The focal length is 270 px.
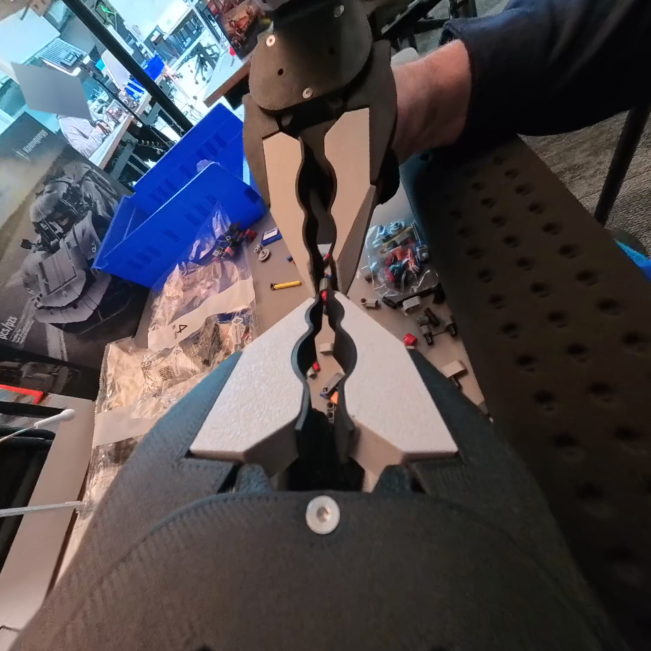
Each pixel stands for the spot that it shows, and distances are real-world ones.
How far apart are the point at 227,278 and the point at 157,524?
0.37m

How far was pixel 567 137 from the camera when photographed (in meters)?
1.00

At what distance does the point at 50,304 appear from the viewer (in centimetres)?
40.2

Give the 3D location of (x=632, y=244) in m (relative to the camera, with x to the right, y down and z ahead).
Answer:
(0.821, -0.215, 0.730)

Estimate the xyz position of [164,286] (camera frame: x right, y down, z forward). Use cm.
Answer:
(-24.7, -6.0, 41.9)

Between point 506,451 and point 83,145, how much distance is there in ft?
11.18

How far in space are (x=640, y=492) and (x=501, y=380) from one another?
67 millimetres

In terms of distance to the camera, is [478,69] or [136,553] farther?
[478,69]

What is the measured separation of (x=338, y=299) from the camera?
124 mm

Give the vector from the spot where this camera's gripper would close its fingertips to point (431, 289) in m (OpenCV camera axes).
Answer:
(0.088, -0.015, 0.075)

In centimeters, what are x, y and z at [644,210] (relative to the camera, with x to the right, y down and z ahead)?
(91.2, -33.0, 78.1)

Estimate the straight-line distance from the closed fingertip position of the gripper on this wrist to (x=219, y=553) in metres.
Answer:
0.12

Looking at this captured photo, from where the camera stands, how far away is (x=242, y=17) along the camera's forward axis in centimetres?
111.6

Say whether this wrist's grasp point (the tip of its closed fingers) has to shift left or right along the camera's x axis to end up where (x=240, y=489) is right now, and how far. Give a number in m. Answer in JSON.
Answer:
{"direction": "left", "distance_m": 0.018}

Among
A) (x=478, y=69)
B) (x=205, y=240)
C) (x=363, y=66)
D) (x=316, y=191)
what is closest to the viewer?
(x=363, y=66)

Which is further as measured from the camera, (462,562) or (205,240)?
(205,240)

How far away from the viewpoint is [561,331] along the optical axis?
0.15 m

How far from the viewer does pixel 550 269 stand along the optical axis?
17.2 centimetres

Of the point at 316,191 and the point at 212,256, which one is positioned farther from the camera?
the point at 212,256

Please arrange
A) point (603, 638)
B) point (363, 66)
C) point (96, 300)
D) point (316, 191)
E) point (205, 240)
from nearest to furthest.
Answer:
point (603, 638), point (363, 66), point (316, 191), point (205, 240), point (96, 300)

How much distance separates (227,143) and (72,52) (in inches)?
112.39

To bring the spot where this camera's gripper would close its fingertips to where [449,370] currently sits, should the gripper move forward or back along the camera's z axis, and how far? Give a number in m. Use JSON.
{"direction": "forward", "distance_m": 0.039}

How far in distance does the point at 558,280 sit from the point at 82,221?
26.00 inches

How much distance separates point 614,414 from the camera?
0.13 m

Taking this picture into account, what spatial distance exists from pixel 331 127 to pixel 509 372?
0.18 m

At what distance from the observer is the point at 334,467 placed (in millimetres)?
207

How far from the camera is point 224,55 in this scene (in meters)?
1.50
